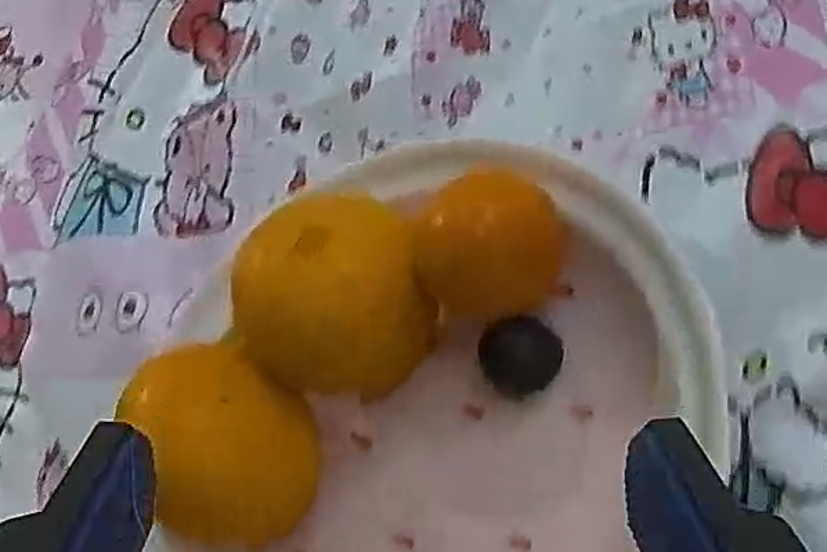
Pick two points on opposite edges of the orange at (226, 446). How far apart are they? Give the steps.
True span ≈ 6.3 cm
Edge pixels: (187, 345), (264, 544)
Apparent span = √((264 - 187)² + (544 - 345)²) = 213 px
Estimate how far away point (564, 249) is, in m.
0.236
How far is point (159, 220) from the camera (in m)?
0.334
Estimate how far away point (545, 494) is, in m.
0.224
